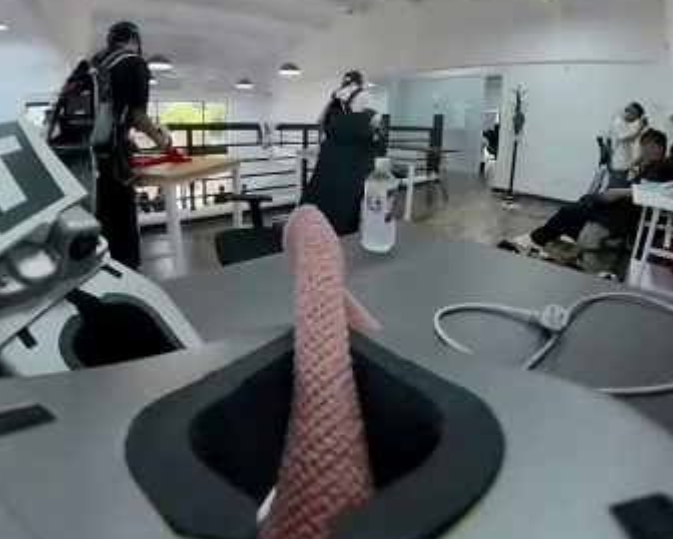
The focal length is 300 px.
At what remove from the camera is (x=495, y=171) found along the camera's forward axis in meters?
4.890

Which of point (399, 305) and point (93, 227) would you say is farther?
point (399, 305)

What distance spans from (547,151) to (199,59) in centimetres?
632.2

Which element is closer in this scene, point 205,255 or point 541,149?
point 205,255

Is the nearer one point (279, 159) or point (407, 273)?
point (407, 273)

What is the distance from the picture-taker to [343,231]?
4.627 ft

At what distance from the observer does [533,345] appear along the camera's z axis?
0.389 m

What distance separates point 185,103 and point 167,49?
1134 mm

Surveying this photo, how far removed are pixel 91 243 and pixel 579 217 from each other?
3171 mm

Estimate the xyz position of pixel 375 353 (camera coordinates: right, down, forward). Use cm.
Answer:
(1.1, 2.5, 9.3)

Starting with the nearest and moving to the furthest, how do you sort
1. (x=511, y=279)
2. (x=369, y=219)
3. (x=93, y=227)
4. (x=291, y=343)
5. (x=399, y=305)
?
(x=291, y=343), (x=93, y=227), (x=399, y=305), (x=511, y=279), (x=369, y=219)

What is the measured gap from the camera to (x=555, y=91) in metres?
3.544

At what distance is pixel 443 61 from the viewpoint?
4385 millimetres

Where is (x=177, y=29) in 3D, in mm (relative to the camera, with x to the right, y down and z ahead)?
(-2977, -4178, 3864)

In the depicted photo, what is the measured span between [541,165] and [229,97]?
18.327 feet

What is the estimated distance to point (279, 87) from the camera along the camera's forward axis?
4.732 metres

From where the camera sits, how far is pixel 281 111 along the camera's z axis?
190.30 inches

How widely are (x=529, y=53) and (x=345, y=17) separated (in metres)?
3.494

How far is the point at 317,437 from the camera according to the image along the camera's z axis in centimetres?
8.2

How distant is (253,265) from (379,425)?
0.531 m

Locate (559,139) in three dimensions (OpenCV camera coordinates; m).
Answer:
(3.578, -1.802, 3.834)

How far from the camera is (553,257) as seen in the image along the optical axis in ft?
7.577

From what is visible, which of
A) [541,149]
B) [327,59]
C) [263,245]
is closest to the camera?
[263,245]
